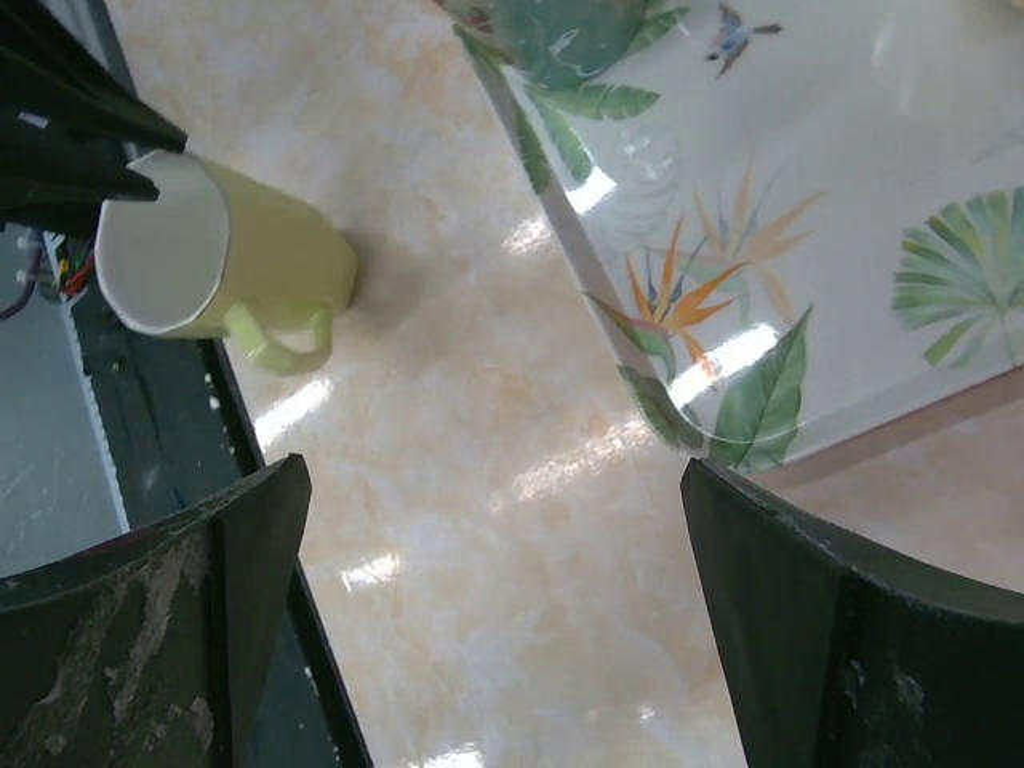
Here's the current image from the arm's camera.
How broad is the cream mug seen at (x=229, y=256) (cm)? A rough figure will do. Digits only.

8

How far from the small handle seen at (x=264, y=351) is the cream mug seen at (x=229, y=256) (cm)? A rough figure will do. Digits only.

4

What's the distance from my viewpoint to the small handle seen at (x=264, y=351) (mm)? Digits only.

275

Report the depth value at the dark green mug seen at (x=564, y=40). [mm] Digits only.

271

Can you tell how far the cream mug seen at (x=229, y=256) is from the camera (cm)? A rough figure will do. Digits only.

27

